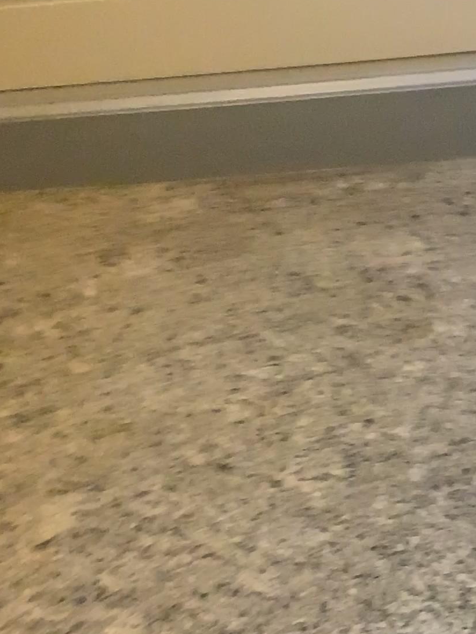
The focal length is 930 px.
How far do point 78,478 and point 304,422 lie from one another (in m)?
0.52

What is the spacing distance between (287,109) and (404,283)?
0.92 metres

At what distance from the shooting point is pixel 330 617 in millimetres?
1653

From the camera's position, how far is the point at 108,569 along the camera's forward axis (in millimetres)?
1835

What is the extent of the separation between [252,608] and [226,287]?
1.18 meters

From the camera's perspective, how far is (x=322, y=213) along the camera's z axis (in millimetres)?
3021

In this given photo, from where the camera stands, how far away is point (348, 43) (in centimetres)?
311

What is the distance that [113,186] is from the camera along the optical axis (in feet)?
11.1

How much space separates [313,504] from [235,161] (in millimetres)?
1694

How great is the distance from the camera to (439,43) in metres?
3.08

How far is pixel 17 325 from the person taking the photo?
8.75 ft

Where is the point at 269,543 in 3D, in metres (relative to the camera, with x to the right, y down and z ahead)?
(0.06, 0.45, 1.83)

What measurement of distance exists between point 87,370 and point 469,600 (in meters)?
1.20

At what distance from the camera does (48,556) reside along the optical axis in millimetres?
1891

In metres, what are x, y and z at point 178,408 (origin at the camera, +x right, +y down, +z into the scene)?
(-0.14, 0.22, 2.24)

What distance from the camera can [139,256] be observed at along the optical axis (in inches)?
115

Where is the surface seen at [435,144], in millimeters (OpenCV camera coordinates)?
(673, -591, 3194)
